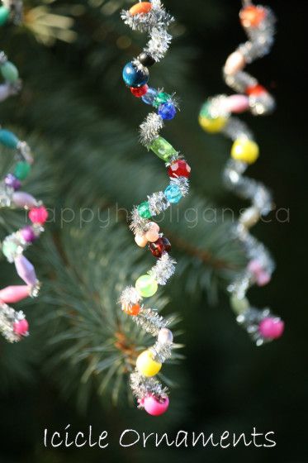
lens-to-purple bead located at <26, 270> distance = 31.3 centimeters
lens-to-yellow bead located at <244, 150> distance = 37.1 centimeters
lens-to-round bead located at <148, 364> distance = 30.5 centimeters
lens-to-pink bead located at <155, 405> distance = 31.2 centimeters
lens-to-green bead located at <163, 149> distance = 30.6 centimeters
